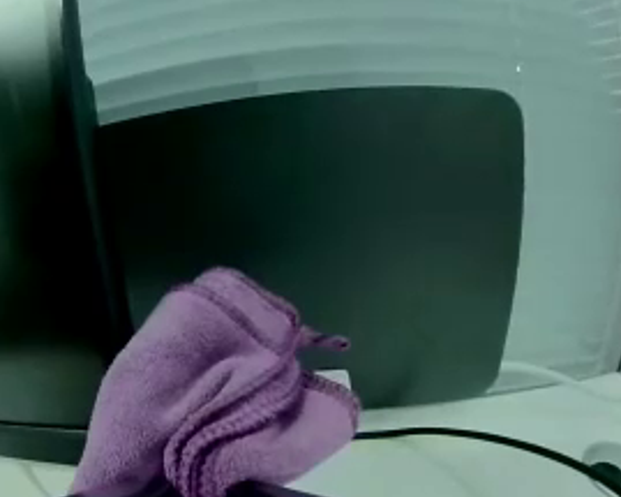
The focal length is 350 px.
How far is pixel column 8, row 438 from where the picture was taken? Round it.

9 centimetres

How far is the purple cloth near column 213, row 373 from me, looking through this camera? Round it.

11 centimetres

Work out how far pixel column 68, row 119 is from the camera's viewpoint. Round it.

8 centimetres

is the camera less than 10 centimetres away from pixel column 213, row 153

no

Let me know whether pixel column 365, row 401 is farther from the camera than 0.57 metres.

no

